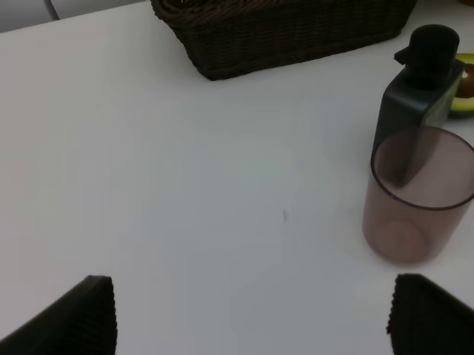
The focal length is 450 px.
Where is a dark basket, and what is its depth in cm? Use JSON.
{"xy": [231, 38], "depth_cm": 46.3}
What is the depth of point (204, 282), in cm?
36.6
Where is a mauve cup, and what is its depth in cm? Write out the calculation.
Position in the image: (420, 191)
Opposite edges: (410, 261), (429, 127)
Size in pixels = √((429 − 410)² + (261 − 127)²) = 135 px
Real size ≈ 10.4 cm
Depth = focal length × real size ÷ size in pixels = 450 × 10.4 ÷ 135 = 34.7 cm
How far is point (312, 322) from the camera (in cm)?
34.1
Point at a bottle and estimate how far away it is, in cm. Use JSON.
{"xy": [417, 100], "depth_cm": 33.8}
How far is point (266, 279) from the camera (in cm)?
36.4
